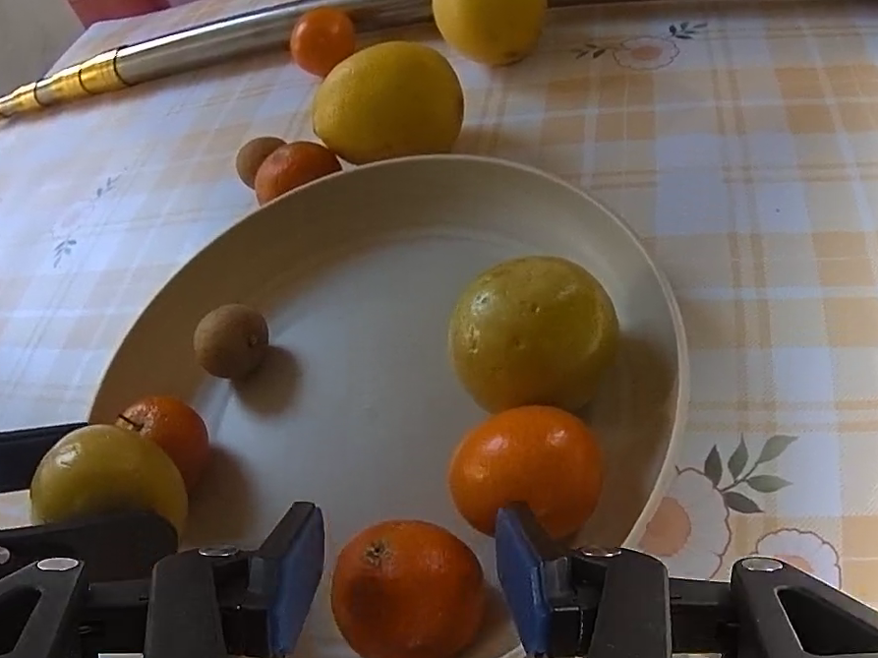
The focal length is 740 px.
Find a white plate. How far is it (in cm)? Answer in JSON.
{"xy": [356, 268], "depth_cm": 27.4}
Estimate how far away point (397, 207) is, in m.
0.273
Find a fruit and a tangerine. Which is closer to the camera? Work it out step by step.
Fruit: pixel (405, 583), depth ~ 13.4 cm
Tangerine: pixel (159, 419), depth ~ 22.7 cm
Comparison: 13.4 < 22.7
Answer: fruit
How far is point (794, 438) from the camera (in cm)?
18.6
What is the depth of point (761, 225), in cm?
23.4
